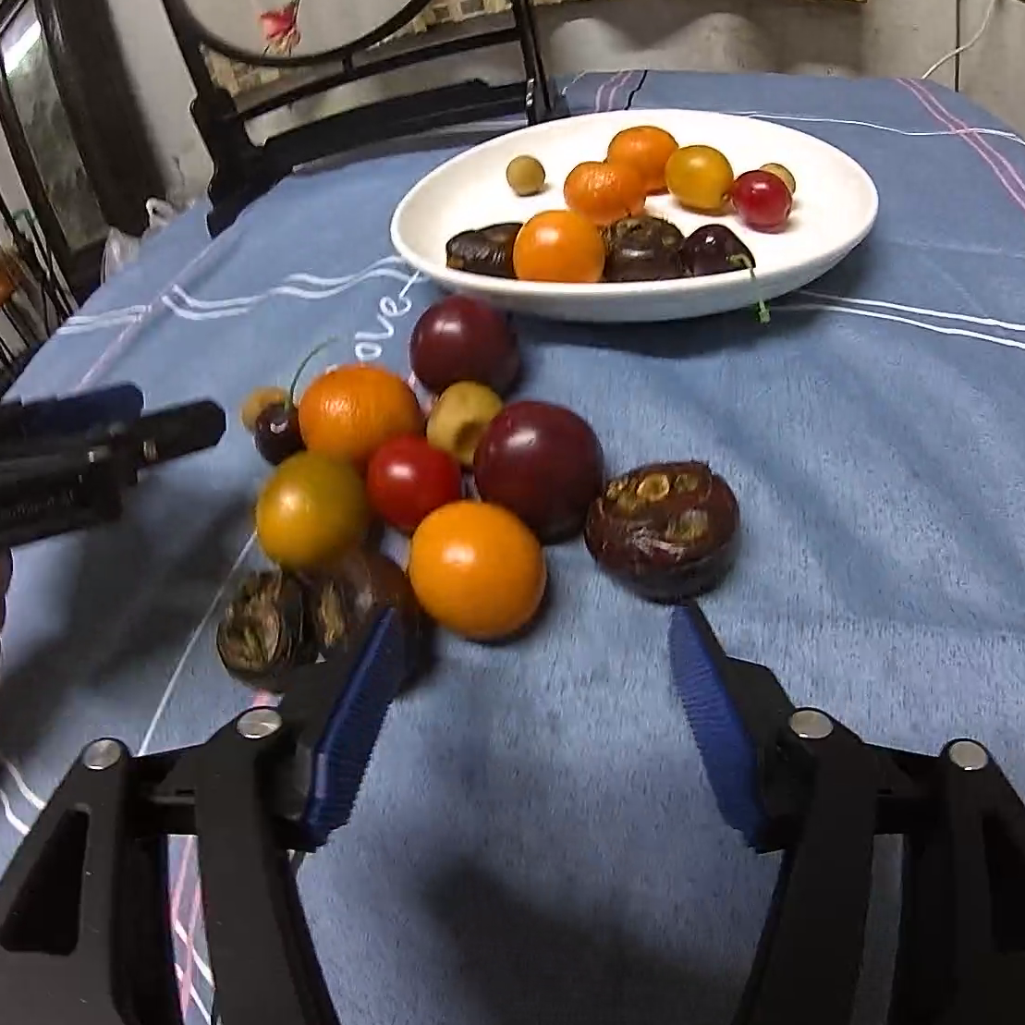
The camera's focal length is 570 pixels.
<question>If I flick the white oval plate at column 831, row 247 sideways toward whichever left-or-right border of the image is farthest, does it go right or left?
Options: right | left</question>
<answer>left</answer>
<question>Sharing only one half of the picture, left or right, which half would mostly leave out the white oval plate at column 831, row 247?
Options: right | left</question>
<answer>left</answer>
